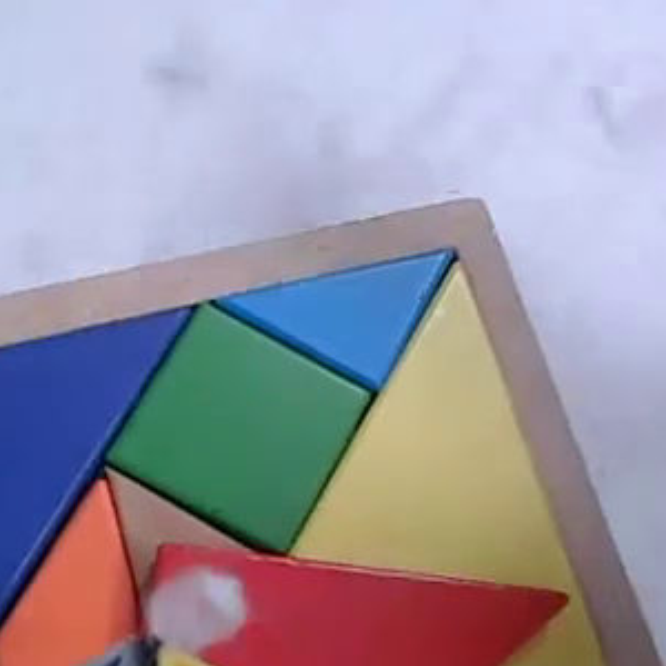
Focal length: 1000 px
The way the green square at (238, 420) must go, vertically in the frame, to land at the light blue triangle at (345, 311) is up.
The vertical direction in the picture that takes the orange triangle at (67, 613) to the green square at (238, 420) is up.
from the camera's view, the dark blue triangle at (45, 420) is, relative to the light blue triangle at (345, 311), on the left.
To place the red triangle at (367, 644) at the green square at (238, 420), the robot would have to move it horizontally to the left in the image.
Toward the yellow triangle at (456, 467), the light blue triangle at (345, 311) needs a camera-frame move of 0.019 meters to the right, 0.029 meters down and 0.006 meters back.
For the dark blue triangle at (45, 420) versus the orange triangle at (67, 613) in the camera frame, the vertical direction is up.
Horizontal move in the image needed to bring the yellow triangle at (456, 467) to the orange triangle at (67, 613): left.
